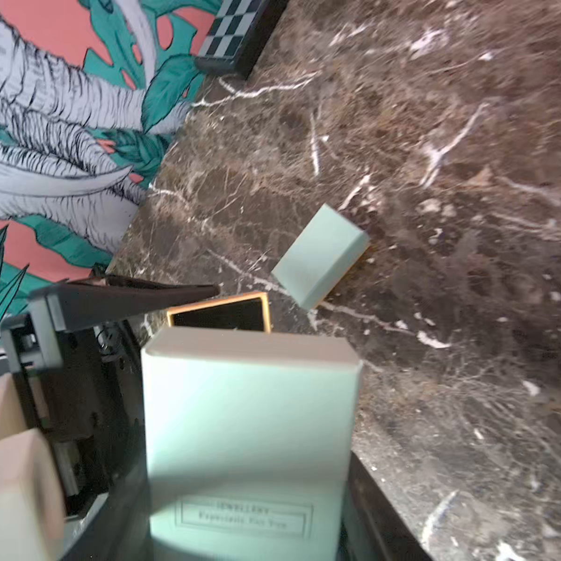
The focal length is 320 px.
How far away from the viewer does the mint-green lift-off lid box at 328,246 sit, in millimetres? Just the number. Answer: 278
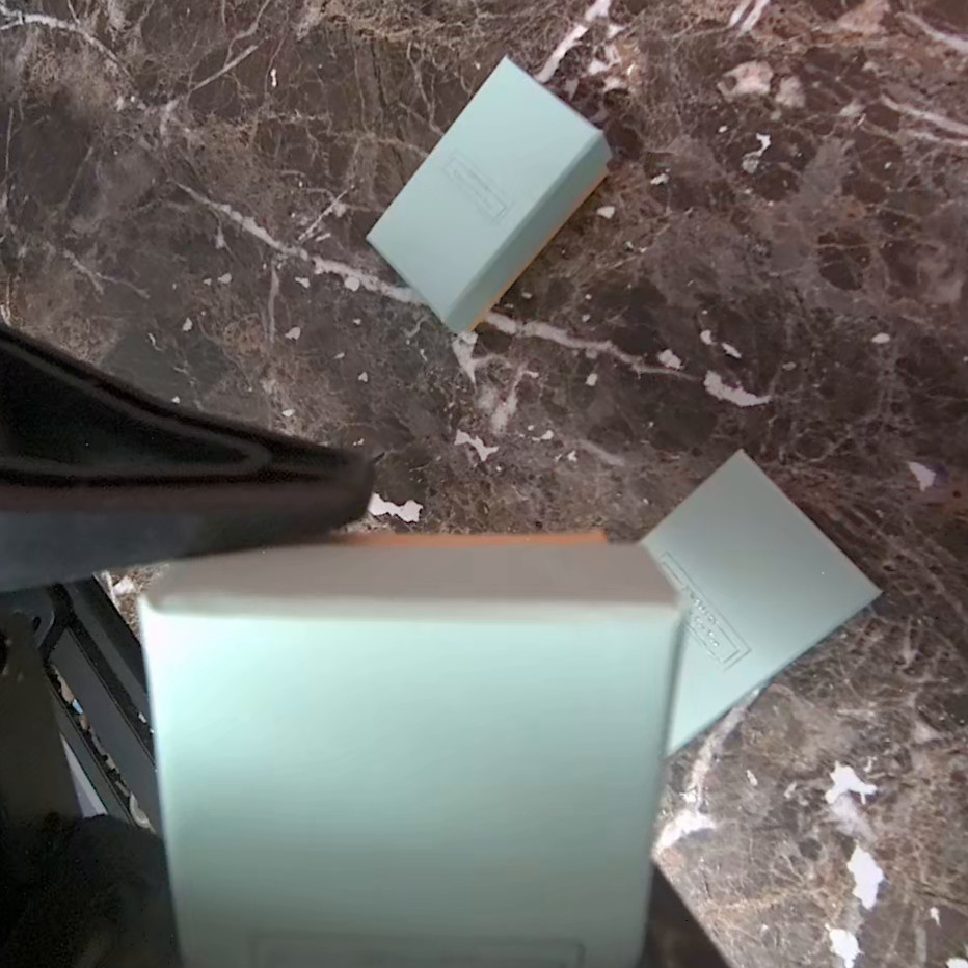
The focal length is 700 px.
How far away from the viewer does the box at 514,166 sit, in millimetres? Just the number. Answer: 252
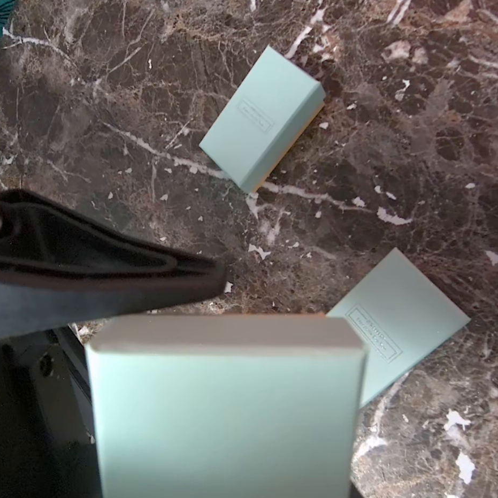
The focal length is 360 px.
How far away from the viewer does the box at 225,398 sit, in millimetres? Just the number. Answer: 68
